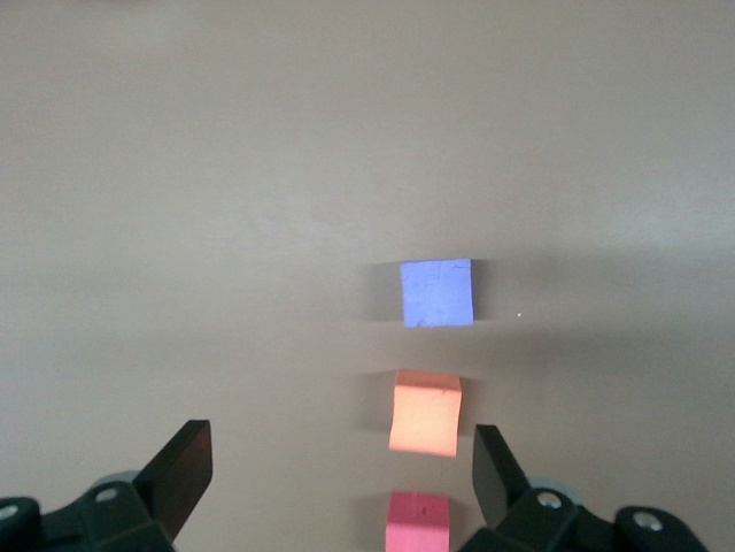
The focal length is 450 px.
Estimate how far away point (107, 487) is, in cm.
10.5
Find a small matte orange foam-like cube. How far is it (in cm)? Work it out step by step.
Position in the image: (427, 397)
Edges: (394, 409), (458, 416)
Apparent span = sqrt((458 - 394)**2 + (416 - 409)**2) = 64 px
True span ~ 5.9 cm
Distance from the camera = focal length * true span / apparent span = 450 * 5.9 / 64 = 41.5 cm
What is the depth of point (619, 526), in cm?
9.7
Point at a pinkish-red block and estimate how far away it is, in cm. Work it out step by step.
Position in the image: (417, 528)
Edges: (387, 522), (448, 522)
Apparent span = 448 - 387 = 61 px
True span ~ 5.9 cm
Distance from the camera = focal length * true span / apparent span = 450 * 5.9 / 61 = 43.5 cm
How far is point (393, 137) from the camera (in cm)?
44.7
